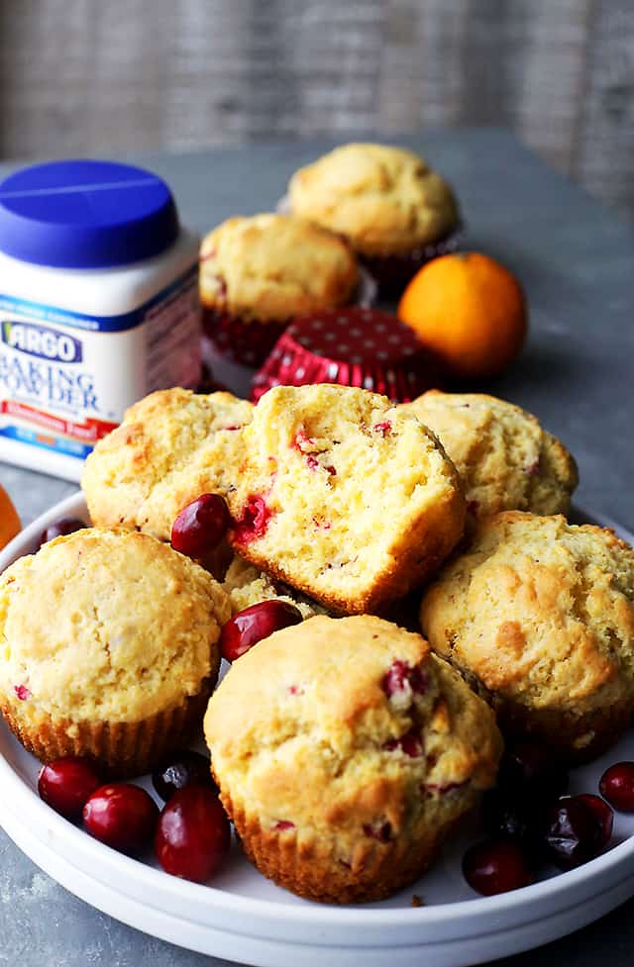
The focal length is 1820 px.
Now find how far the cranberry at pixel (x=192, y=834) is from the orange fruit at pixel (x=467, y=313). I need it in centimetres. Reply in plain English.
Roughly 34.9 cm in a straight line.
Is the corn muffin at pixel (x=347, y=754) small enough across to fit a 10 cm opening? (yes/no)
yes
Distance from the red polka dot cupcake liner at pixel (x=350, y=355) to the corn muffin at pixel (x=347, y=754), in centimetres? Reply in plain English.
Estimated: 28.1 cm.
How far should the jaws open to grab the cranberry at pixel (x=192, y=834), in centimetres? Reply in plain English.
Somewhere near 1.8 cm.
Would a ruler show the orange fruit at pixel (x=467, y=313) as wider than 8 cm? (yes/no)
no
how long the red polka dot cupcake liner at pixel (x=350, y=355) is, in centimetres? Reply in plain English.
Estimated 6.4 cm.
Which one is less deep in the scene, the red polka dot cupcake liner at pixel (x=350, y=355) or the corn muffin at pixel (x=347, y=754)? Reply in plain English.
That's the corn muffin.
